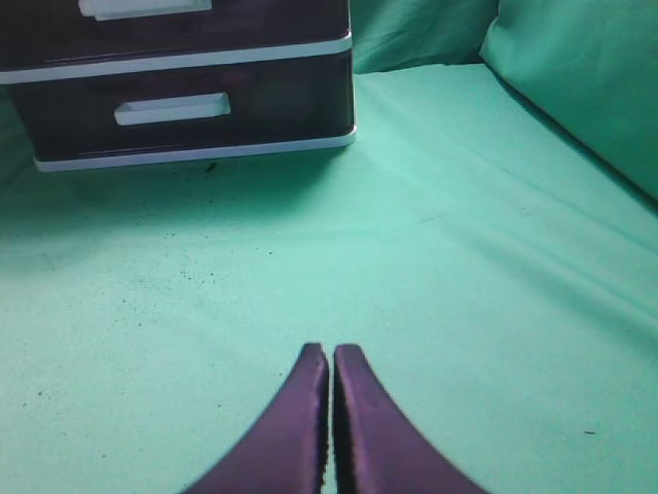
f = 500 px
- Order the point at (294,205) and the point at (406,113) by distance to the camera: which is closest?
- the point at (294,205)
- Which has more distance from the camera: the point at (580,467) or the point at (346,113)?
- the point at (346,113)
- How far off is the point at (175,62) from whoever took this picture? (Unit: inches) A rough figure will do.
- 18 inches
